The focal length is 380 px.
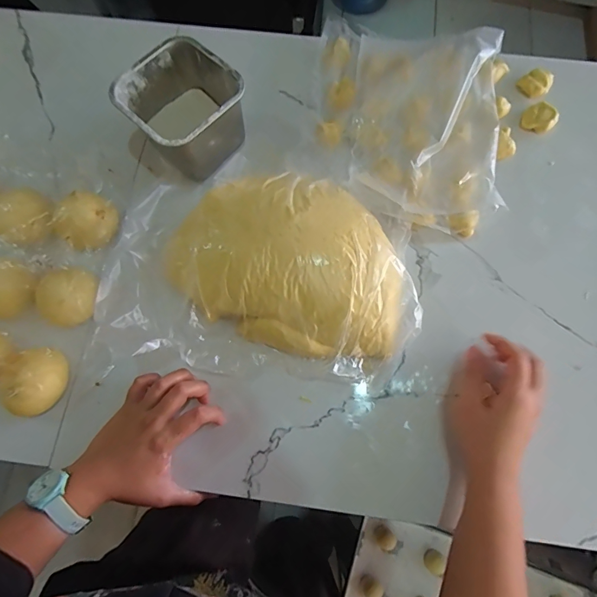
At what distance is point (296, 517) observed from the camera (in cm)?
107.3

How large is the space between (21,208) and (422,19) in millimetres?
1701

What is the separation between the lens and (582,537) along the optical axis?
1.171 feet

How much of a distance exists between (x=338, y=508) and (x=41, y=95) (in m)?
0.657

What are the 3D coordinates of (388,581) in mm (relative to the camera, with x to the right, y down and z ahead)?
(151, 471, 639)

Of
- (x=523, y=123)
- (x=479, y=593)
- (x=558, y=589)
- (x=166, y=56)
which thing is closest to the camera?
(x=479, y=593)

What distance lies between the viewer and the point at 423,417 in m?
0.387

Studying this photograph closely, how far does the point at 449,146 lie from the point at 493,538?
39.9 centimetres

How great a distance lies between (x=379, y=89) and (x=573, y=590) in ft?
2.723

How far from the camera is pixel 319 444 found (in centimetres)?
39.4

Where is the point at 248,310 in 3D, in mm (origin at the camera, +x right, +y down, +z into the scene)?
(-50, 12, 388)

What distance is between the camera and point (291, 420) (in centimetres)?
39.8

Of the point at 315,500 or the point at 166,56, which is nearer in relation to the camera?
the point at 315,500

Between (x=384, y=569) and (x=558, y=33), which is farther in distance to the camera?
(x=558, y=33)

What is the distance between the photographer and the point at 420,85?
18.36 inches

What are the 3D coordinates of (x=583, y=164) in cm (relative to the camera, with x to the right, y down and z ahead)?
(35.0, -16.5, 45.5)

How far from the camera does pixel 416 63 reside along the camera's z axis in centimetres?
47.4

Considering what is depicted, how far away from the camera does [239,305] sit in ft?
1.271

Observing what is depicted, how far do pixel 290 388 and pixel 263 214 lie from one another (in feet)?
0.602

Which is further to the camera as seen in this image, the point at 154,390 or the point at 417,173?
the point at 417,173

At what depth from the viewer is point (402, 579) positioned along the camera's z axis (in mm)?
637

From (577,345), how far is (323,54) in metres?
0.469

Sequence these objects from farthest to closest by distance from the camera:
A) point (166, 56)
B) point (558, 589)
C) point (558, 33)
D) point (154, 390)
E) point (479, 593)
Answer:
point (558, 33)
point (558, 589)
point (166, 56)
point (154, 390)
point (479, 593)
